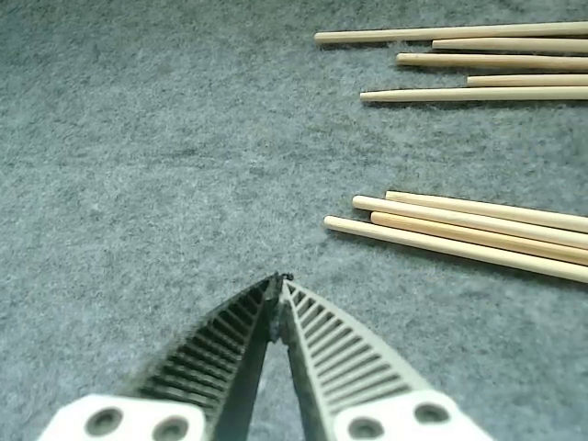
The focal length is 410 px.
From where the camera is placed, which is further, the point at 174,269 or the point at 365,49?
the point at 365,49

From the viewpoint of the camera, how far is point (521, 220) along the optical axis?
161 millimetres

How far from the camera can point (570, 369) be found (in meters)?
0.140

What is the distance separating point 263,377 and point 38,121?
0.220 metres

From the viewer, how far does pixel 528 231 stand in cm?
15.7

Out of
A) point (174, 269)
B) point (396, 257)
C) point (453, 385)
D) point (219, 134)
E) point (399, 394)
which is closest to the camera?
point (399, 394)

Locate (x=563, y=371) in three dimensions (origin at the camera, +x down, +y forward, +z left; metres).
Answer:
(0.051, 0.140, -0.092)

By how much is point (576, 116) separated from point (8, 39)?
38.2 cm

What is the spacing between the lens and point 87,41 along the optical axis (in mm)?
290

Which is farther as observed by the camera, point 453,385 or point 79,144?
point 79,144

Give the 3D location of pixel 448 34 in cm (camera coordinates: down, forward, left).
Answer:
(-9.4, 20.9, -7.8)

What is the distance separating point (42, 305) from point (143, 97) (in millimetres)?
129

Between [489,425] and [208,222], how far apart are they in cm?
14.1

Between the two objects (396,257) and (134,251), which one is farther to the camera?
(134,251)

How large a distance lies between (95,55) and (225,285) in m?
0.199

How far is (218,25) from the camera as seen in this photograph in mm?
263

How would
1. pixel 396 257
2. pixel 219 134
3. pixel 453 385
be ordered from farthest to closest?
pixel 219 134, pixel 396 257, pixel 453 385

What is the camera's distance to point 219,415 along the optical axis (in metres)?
0.076

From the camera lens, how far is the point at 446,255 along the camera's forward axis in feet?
0.546

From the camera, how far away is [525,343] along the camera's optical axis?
14.7 centimetres

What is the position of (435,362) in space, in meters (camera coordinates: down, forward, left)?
(0.051, 0.151, -0.052)

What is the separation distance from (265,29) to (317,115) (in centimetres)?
7.8

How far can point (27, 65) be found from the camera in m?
0.295
